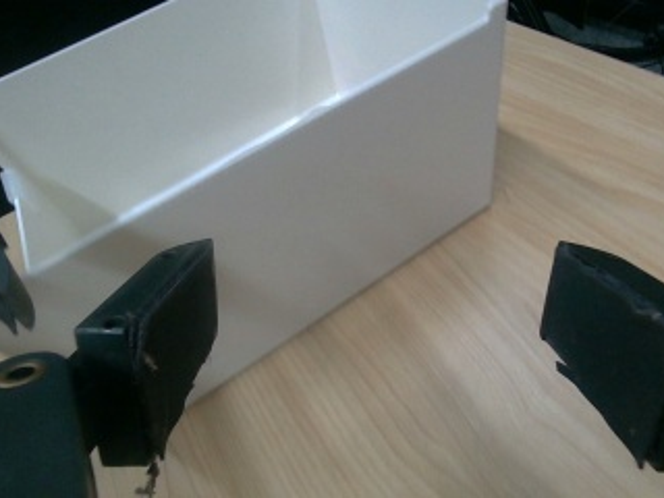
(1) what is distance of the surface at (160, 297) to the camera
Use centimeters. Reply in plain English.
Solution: Approximately 7.1 centimetres.
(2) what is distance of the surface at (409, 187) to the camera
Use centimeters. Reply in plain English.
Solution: It's roughly 26.6 centimetres from the lens.
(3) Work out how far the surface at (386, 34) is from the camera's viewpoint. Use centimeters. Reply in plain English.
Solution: Looks like 32.4 centimetres.
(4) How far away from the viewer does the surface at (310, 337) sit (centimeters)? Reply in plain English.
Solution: That's 29.2 centimetres.
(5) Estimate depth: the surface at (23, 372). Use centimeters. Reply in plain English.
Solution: Looks like 6.3 centimetres.
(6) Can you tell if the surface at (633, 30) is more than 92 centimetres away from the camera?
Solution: yes
